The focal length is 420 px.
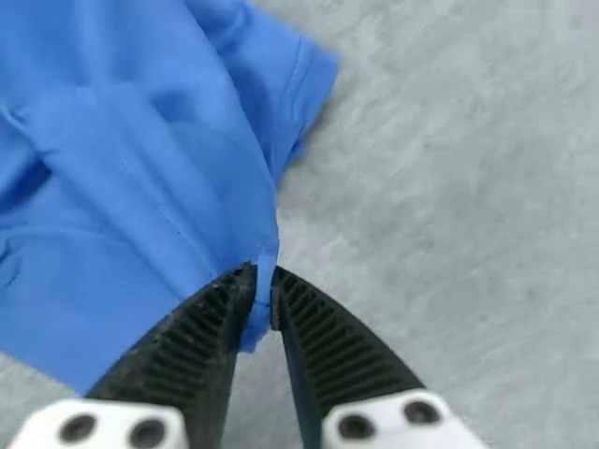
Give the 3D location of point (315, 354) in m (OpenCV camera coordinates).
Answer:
(0.005, 0.031, 0.096)

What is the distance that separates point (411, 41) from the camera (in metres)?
0.246

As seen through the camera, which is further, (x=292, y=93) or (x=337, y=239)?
(x=337, y=239)

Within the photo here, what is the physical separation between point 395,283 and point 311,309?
18.4 cm

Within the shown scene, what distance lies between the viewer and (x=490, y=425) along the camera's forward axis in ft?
1.119

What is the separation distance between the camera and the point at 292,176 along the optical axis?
0.818 ft

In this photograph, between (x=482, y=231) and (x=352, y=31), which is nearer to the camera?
(x=352, y=31)

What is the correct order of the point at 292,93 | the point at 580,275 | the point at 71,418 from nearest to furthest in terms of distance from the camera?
1. the point at 71,418
2. the point at 292,93
3. the point at 580,275

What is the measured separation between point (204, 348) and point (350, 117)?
0.606 ft

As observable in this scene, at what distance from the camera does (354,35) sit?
0.238 metres

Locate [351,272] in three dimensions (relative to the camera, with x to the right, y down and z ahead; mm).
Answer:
(37, 35, 274)

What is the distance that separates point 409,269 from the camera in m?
0.283

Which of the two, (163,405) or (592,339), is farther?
(592,339)

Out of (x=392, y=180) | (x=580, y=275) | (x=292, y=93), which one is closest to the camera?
(x=292, y=93)

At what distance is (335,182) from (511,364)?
209 millimetres

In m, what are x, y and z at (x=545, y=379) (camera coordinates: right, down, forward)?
(0.203, 0.130, 0.345)

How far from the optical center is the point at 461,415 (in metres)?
0.330

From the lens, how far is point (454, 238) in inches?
11.25

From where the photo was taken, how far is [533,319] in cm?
32.3

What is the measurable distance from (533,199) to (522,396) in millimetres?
165

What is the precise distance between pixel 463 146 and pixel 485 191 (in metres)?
0.036

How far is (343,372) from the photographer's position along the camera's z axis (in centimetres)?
9.1

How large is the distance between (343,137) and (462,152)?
81mm
